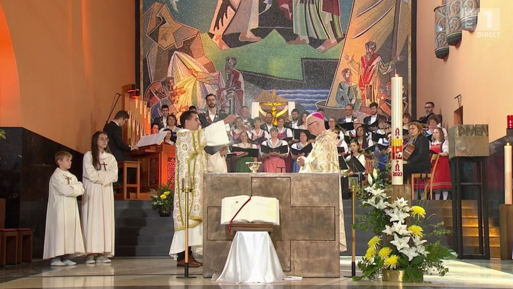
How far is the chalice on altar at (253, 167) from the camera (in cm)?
689.5
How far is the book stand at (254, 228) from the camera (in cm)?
628.1
